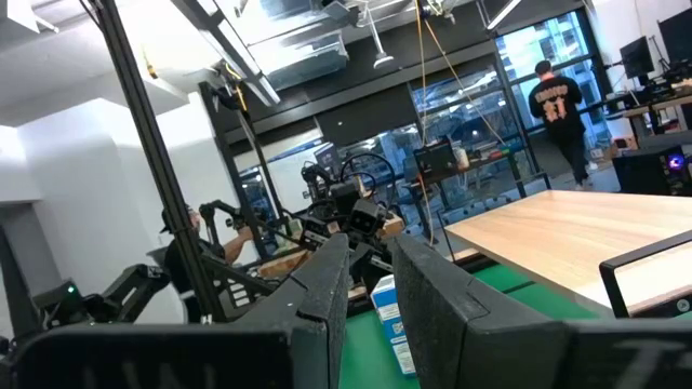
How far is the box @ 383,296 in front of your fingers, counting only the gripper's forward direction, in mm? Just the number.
294
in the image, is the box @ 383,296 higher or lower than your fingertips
lower
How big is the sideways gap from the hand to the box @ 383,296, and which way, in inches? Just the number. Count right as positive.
1.6
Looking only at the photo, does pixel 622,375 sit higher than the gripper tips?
no
